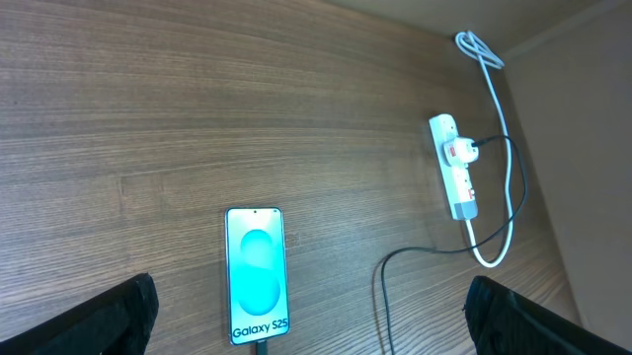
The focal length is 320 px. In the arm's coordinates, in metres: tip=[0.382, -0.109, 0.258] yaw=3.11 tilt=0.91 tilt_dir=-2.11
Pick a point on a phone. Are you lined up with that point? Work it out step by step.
Phone: pixel (255, 240)
Spot straight below the gripper: (168, 281)
Gap right in the picture ~ 0.086 m
Gap up in the picture ~ 0.046 m
Picture right, in the arm's axes = (cos(yaw), sin(yaw)) = (cos(3.11), sin(3.11)) = (-1.000, 0.032)
Picture up, in the arm's axes = (-sin(yaw), cos(yaw)) = (-0.032, -1.000)
Move = gap right * picture right + gap up * picture up = 0.086 * (-1.000, 0.032) + 0.046 * (-0.032, -1.000) = (-0.087, -0.043) m
Target = tip + move = (0.382, -0.109) + (-0.087, -0.043) = (0.295, -0.152) m
Length of the move = sqrt((-0.087)**2 + (-0.043)**2) = 0.097 m
Lined up (within 0.02 m)? 0.097 >= 0.02, so no
